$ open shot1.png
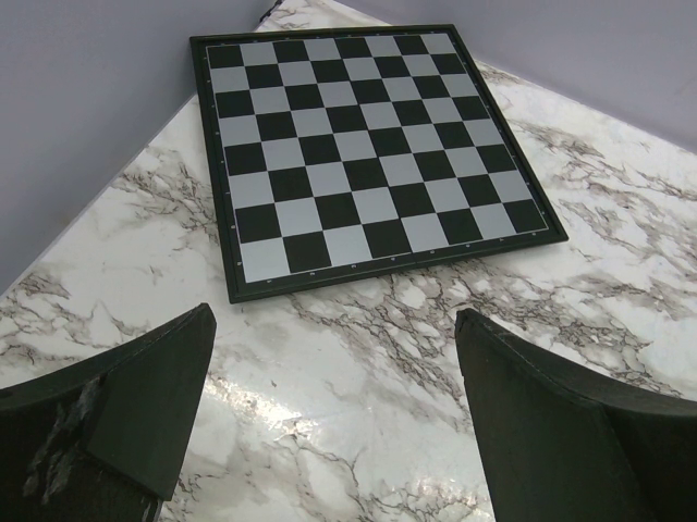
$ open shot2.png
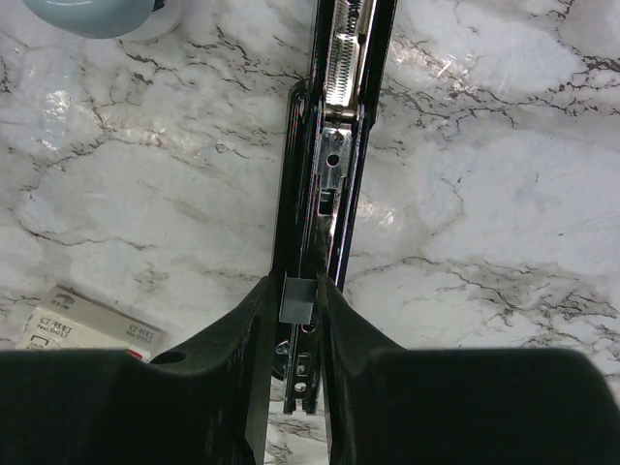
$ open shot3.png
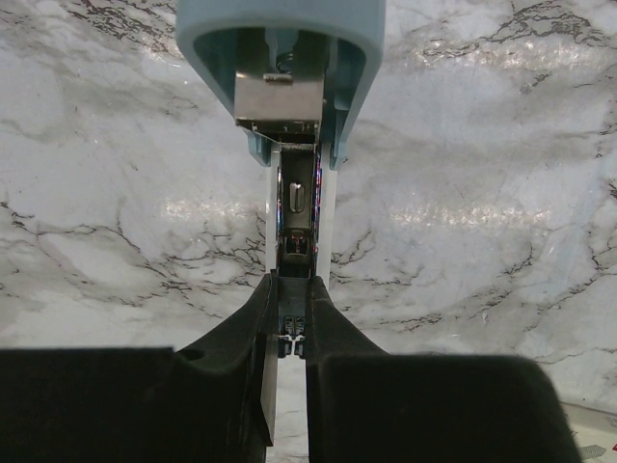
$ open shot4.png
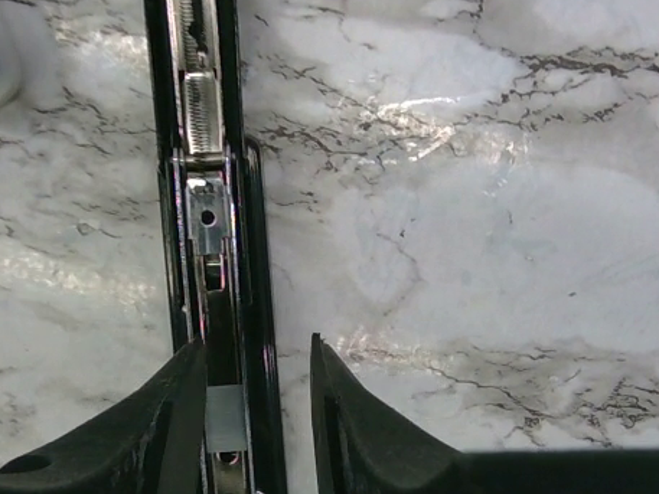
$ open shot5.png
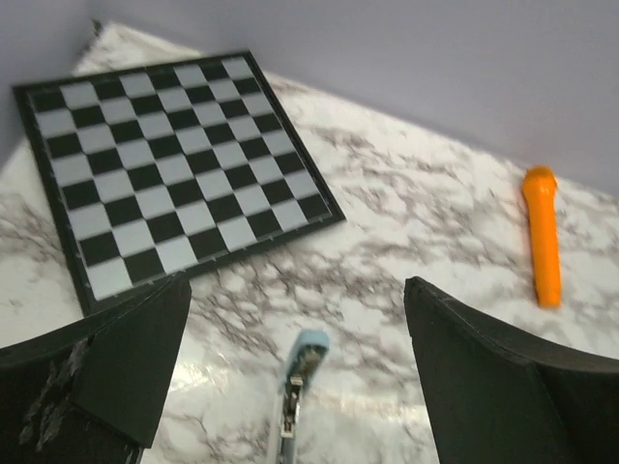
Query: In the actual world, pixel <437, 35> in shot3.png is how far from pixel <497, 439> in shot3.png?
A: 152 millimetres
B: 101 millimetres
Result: A
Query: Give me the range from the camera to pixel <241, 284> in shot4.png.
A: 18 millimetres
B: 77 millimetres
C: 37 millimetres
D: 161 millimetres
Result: D
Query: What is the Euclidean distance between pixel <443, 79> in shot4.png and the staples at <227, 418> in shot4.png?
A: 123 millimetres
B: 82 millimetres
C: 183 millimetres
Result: A
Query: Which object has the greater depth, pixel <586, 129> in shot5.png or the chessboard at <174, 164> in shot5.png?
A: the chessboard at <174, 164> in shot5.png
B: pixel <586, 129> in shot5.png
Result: B
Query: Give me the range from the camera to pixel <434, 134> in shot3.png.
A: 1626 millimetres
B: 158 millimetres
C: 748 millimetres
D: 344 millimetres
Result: B
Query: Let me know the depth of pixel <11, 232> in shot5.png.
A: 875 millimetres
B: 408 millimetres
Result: B
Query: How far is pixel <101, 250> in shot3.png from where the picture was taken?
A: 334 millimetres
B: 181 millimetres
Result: B
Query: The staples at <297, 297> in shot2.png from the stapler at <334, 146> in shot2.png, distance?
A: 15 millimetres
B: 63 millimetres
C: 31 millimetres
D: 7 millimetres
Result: B
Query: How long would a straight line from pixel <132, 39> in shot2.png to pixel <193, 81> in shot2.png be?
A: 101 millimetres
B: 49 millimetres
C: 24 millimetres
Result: C
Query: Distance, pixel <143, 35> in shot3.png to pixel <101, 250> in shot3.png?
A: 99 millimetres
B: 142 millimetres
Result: A
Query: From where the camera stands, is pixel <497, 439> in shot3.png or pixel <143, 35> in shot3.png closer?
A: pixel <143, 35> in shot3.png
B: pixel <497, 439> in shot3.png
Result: B
